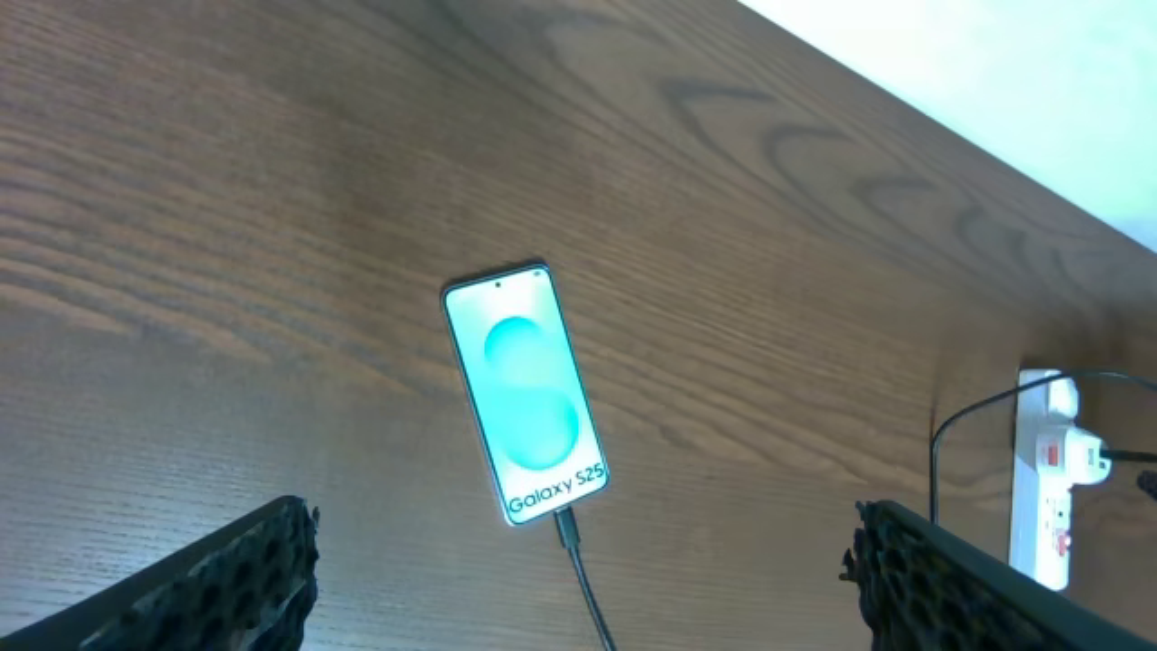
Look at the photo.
So how long's the phone at pixel (503,310)?
Answer: 0.148 m
Give your best guess for how wide the phone at pixel (503,310) is.
Answer: 0.068 m
Please estimate how far the white adapter at pixel (1058,462) lies from the phone at pixel (503,310).
Answer: 0.522 m
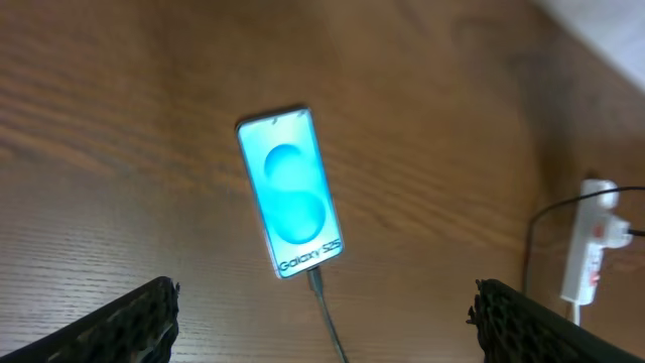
Please estimate how far the phone at pixel (276,134) lies from the white adapter at pixel (601,228).
Answer: 0.525 m
